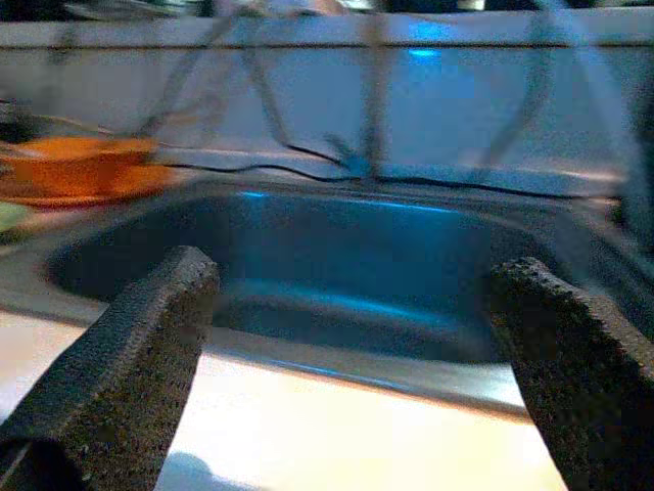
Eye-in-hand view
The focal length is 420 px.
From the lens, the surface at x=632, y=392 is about 61 millimetres away.
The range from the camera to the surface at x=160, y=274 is 82 millimetres.
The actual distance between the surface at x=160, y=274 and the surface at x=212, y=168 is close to 637 millimetres.
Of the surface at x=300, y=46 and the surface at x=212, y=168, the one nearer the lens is the surface at x=300, y=46.
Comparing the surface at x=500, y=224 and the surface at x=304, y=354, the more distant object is the surface at x=500, y=224.
